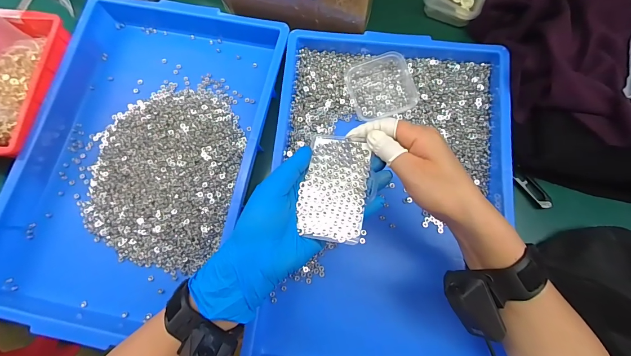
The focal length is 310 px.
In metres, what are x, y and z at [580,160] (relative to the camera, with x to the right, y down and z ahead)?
(0.321, -0.021, 0.374)

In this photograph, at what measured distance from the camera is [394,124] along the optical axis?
273 mm

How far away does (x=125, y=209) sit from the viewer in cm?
40.3

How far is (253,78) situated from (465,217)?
1.120ft

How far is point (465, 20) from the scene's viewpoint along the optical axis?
0.450 meters

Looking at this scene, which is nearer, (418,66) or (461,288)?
(461,288)

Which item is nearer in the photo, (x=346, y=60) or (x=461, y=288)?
(x=461, y=288)

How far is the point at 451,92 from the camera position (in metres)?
0.421

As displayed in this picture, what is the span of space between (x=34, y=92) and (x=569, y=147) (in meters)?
0.670

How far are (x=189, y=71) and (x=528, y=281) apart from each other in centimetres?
47.8

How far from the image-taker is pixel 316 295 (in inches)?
15.23

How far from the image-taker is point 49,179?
1.402 ft

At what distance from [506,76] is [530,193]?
0.153m

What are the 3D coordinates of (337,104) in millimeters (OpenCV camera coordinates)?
(31, -102, 435)

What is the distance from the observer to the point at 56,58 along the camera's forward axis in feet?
1.392

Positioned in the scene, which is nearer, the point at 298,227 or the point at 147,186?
the point at 298,227

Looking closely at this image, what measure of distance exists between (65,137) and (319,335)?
433 mm

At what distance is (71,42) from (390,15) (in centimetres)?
47.6

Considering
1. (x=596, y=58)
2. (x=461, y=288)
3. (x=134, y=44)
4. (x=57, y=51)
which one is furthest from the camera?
(x=134, y=44)

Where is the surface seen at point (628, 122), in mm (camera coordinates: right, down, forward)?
(342, -60, 336)

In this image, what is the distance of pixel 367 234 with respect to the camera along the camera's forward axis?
0.398 m

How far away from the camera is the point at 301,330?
1.246ft

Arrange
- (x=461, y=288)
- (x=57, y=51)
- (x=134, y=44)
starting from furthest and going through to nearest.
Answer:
(x=134, y=44)
(x=57, y=51)
(x=461, y=288)
